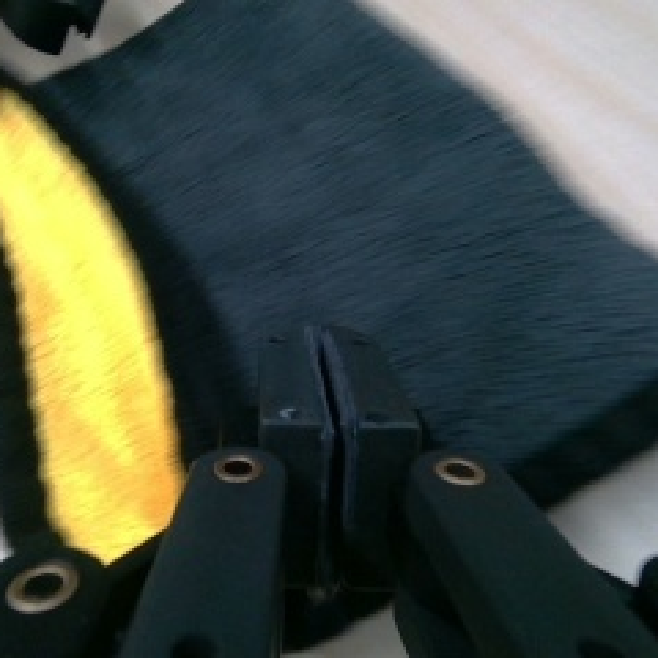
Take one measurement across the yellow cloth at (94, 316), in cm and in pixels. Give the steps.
Real size: about 3.6 cm
Endpoints: (23, 332), (149, 305)
Size in the image = sqrt((149 - 23)^2 + (332 - 305)^2) = 129 px
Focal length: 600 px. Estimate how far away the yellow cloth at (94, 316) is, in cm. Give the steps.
Distance from the camera = focal length * real size / size in the image = 600 * 3.6 / 129 = 16.7 cm
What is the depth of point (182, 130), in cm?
20.2
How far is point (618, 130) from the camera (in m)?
0.176
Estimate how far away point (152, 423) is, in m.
0.126
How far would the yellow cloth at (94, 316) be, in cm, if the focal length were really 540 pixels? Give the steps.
Distance from the camera = focal length * real size / size in the image = 540 * 3.6 / 129 = 15.1 cm
